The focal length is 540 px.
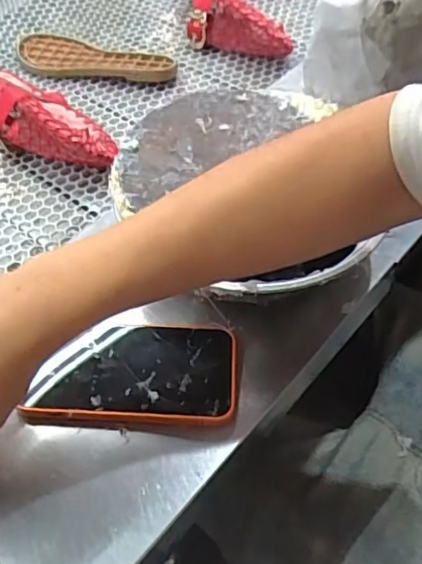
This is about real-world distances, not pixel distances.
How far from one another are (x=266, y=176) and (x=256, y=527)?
32.5 centimetres

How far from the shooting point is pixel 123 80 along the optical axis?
689 millimetres

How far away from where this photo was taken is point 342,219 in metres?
0.321

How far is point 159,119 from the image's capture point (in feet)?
1.637

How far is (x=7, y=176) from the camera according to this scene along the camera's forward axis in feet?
1.928

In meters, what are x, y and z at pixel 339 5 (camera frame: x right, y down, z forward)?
(0.115, -0.250, 0.526)

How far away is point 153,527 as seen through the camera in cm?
33.9

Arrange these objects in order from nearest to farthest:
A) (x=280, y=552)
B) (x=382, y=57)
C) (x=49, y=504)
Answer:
(x=49, y=504) < (x=280, y=552) < (x=382, y=57)

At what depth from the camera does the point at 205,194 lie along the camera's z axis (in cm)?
30.9

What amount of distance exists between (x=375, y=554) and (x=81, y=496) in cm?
25.5

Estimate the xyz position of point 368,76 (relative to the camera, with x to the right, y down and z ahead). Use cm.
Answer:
(14.9, -19.6, 55.0)

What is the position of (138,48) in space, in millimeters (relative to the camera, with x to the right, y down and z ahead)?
(-97, -305, 738)

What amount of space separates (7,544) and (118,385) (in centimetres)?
12.7

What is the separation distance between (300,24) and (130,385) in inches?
23.88

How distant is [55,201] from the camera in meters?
0.567

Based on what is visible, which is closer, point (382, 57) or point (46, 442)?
point (46, 442)

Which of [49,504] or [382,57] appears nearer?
[49,504]

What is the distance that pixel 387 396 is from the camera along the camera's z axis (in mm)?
558

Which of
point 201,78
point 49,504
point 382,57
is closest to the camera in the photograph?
point 49,504

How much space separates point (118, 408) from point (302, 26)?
0.622 meters

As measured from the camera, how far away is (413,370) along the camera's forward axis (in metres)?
0.575

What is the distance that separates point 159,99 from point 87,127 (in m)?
0.137

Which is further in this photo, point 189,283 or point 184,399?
point 184,399
